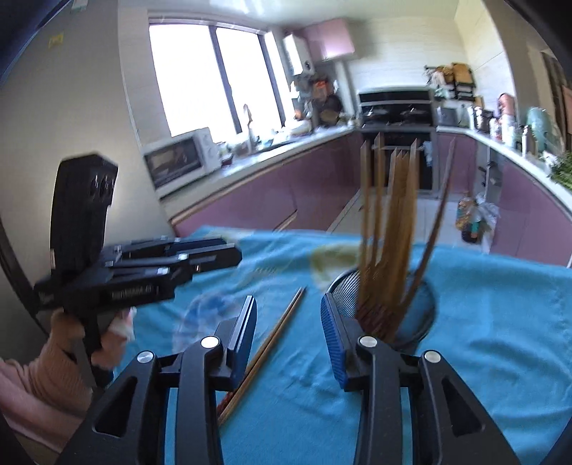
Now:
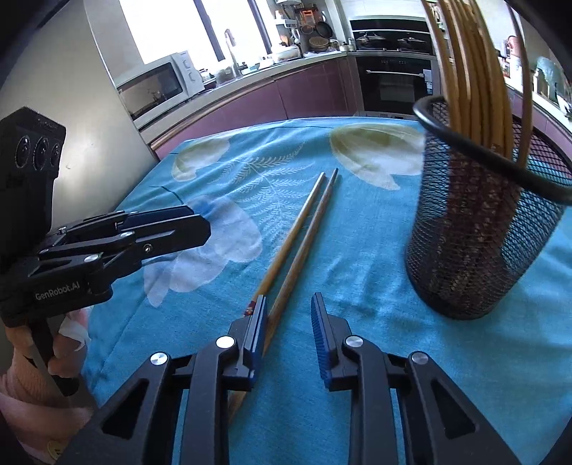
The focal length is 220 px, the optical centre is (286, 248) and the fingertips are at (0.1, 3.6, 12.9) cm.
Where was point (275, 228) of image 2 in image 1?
[262, 328]
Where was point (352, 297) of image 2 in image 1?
[300, 374]
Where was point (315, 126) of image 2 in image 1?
[302, 243]
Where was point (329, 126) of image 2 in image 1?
[312, 244]
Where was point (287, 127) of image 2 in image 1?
[282, 241]
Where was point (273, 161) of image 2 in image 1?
[268, 272]
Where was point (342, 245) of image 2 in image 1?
[300, 344]
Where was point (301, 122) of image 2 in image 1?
[294, 236]
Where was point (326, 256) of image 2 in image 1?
[289, 349]
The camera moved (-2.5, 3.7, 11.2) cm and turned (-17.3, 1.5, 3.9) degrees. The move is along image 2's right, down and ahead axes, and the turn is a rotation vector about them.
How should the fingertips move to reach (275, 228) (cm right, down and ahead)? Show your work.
Same point in image 1: (262, 328)
Lens distortion: too large to triangulate
Depth by eye ≈ 18.2 cm
Right of the camera = (x − centre x) × depth ÷ focal length = (275 − 286) × 18.2 ÷ 220 = -0.9 cm
Down from the camera = (y − centre y) × depth ÷ focal length = (228 − 248) × 18.2 ÷ 220 = -1.7 cm
From the fingertips = (right, down, depth) − fingertips = (-0.9, -1.7, 18.2) − (0.1, 3.6, 12.9) = (-1.0, -5.3, 5.3) cm
Is that point where the fingertips would close? no
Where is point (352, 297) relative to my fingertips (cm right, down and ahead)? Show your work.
Same point in image 1: (300, 374)
Lens distortion: large, but it mostly cancels out here
Without the rotation = (300, 374) rotated by (17.3, -1.5, -3.9) degrees = (298, 296)
Shift in x = 298 − 352 = -54 px
Pixels from centre = 298 − 286 = 12 px
Depth = (focal length × move right − pixels from centre × move ahead) ÷ shift = (220 × (-2.5) − 12 × 11.2) ÷ (-54) = (-550 − 134.4) ÷ (-54) = -684.4 ÷ (-54) = 12.7 cm
Right of the camera ≈ 4.0 cm
Down from the camera ≈ 3.0 cm
From the fingertips = (right, down, depth) − fingertips = (4.0, 3.0, 12.7) − (0.1, 3.6, 12.9) = (3.9, -0.6, -0.2) cm
Is that point where the fingertips would close? maybe
